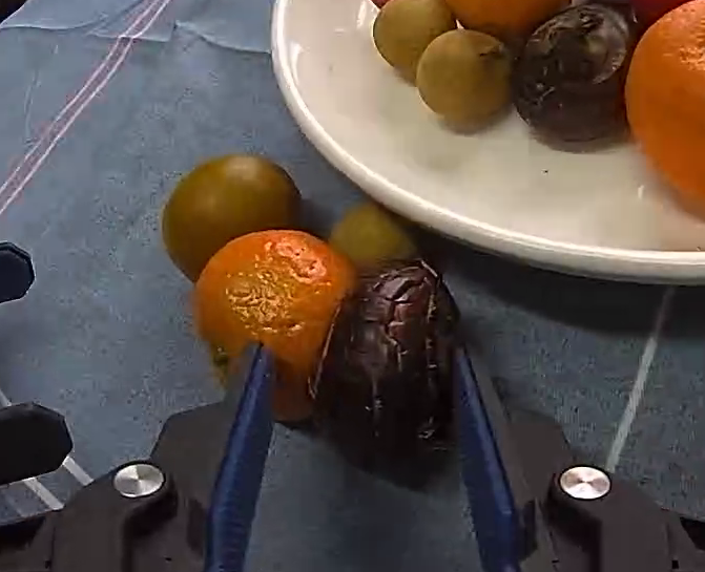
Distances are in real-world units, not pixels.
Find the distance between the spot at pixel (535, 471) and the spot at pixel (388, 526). 2.2 inches
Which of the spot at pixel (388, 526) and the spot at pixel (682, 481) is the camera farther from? the spot at pixel (388, 526)
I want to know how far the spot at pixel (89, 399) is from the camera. 7.3 inches
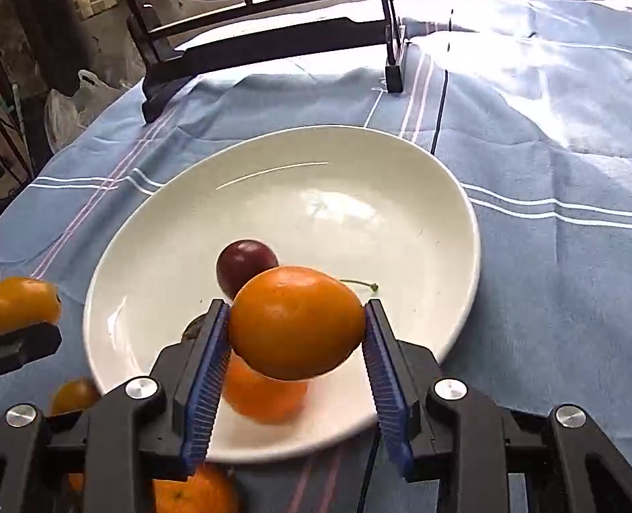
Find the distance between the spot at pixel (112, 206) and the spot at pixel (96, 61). 57.6 inches
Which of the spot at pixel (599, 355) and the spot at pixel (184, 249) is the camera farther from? the spot at pixel (184, 249)
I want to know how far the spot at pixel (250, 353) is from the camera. 4.5 inches
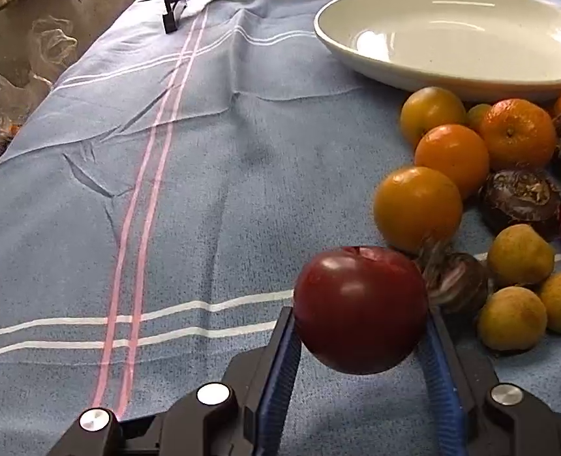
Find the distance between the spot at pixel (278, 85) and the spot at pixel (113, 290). 7.7 inches
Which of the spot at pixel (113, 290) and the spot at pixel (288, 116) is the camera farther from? the spot at pixel (288, 116)
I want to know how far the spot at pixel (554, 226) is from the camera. 5.8 inches
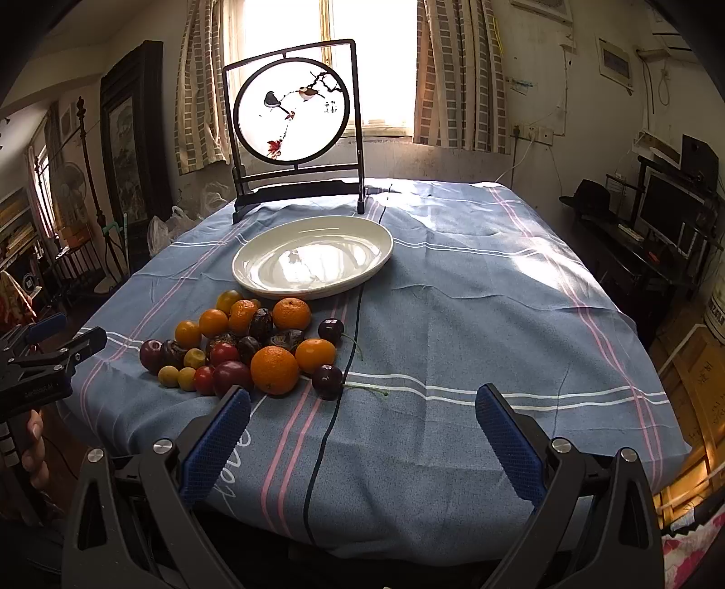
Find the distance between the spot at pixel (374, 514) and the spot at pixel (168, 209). 76.1 inches
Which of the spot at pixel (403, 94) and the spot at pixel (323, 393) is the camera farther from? the spot at pixel (403, 94)
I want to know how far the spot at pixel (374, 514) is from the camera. 6.0 inches
